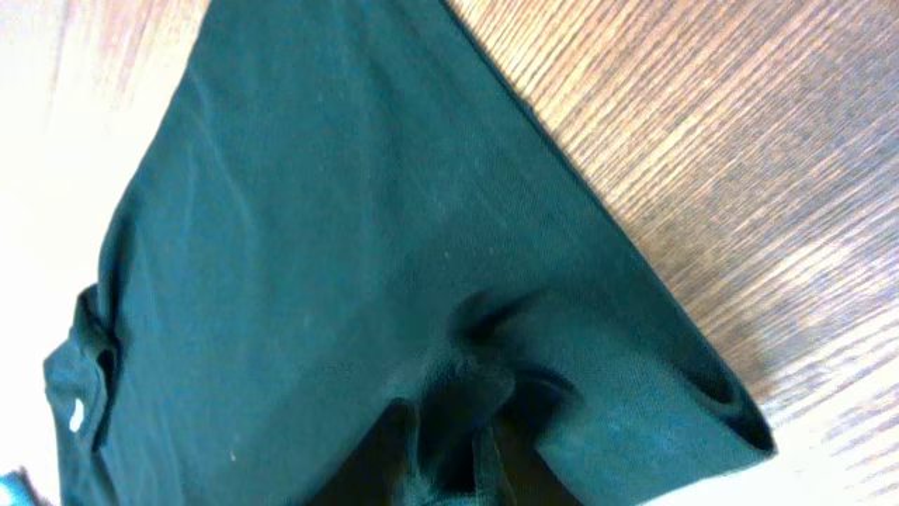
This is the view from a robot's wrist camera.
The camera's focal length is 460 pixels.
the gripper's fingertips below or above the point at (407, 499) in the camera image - above
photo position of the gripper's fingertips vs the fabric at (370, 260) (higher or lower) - lower
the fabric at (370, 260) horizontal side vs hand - left
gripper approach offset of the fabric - 13 cm
